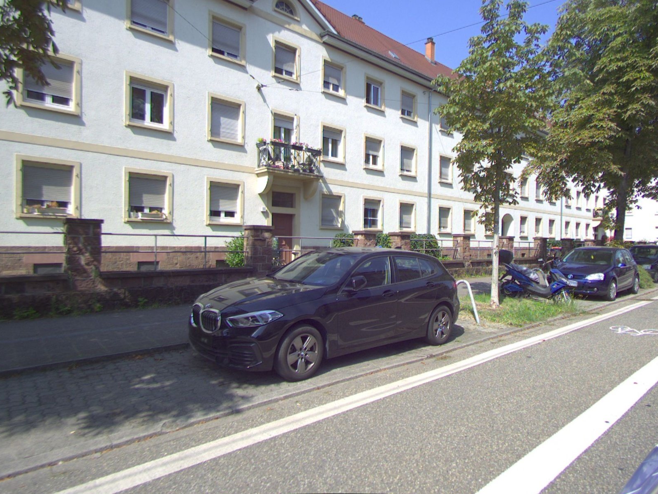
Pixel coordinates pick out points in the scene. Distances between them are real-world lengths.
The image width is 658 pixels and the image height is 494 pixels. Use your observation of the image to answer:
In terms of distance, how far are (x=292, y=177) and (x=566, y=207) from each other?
30292 millimetres

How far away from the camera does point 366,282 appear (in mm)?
5155

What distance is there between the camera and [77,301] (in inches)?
288

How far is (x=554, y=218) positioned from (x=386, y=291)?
117ft

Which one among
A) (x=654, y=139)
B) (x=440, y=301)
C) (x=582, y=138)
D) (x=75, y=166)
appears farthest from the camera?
(x=654, y=139)

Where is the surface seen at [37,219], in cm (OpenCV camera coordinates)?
(-835, -76, 1195)

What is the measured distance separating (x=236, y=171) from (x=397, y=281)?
1164cm

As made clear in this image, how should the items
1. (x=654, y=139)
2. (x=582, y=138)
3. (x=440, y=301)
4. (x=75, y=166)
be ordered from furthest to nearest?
1. (x=654, y=139)
2. (x=582, y=138)
3. (x=75, y=166)
4. (x=440, y=301)

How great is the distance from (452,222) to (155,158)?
58.0ft

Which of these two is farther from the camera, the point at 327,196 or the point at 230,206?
the point at 327,196

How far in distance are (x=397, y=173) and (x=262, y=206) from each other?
8.53 metres

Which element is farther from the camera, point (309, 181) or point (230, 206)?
point (309, 181)

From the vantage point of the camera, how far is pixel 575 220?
125 ft

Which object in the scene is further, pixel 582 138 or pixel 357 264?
pixel 582 138

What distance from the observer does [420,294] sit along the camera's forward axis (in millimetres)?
5964

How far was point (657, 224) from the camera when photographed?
46.2 metres

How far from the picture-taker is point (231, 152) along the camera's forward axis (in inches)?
617

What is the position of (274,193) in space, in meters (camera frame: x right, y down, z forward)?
(-2.50, -2.40, 19.09)

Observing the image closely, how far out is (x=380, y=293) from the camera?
526cm

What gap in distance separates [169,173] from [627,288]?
16.3m

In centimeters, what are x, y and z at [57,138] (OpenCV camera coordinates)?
(-796, -305, 1219)

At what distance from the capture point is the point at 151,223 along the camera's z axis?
13931 mm

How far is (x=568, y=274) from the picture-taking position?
976 cm
